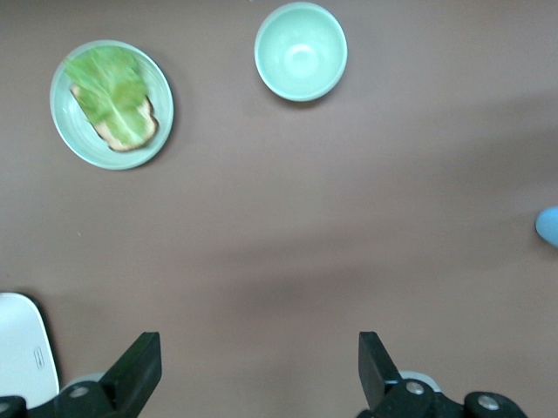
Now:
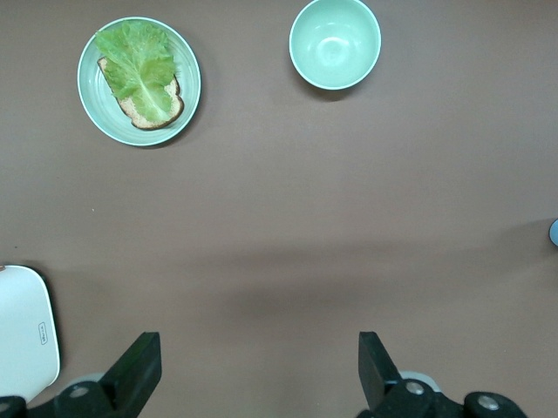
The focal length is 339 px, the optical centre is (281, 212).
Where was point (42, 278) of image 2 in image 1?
[34, 303]
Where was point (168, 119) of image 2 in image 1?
[143, 141]
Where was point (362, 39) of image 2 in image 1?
[329, 46]
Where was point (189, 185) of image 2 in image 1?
[170, 203]
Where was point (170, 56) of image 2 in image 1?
[140, 78]
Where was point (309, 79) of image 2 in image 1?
[280, 91]
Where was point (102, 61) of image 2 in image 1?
[74, 87]
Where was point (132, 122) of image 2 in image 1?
[109, 145]
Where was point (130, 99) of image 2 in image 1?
[104, 124]
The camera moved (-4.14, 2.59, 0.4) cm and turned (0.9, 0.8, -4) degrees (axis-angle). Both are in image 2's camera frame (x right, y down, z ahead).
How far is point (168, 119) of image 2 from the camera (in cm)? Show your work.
Match in image 1: (143, 141)
Lens distortion: small
With the camera's turn undone = (143, 141) rotated by (-0.9, -0.8, 4) degrees = (143, 137)
Shift in x = 143 - 168 = -25 px
Pixels from centre = 143 - 281 = -138 px
Depth = (focal length · move right - pixels from centre · move ahead) / shift = (339 · (-4.14) - (-138) · 0.4) / (-25) = (-1403.46 - (-55.2)) / (-25) = -1348.26 / (-25) = 53.9 cm
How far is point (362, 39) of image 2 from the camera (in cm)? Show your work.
Match in image 1: (329, 46)
Lens distortion: small
With the camera's turn undone = (329, 46) rotated by (-0.9, -0.8, 4) degrees = (335, 56)
Shift in x = 335 - 362 = -27 px
Pixels from centre = 335 - 281 = 54 px
Depth = (focal length · move right - pixels from centre · move ahead) / shift = (339 · (-4.14) - 54 · 0.4) / (-27) = (-1403.46 - 21.6) / (-27) = -1425.06 / (-27) = 52.8 cm
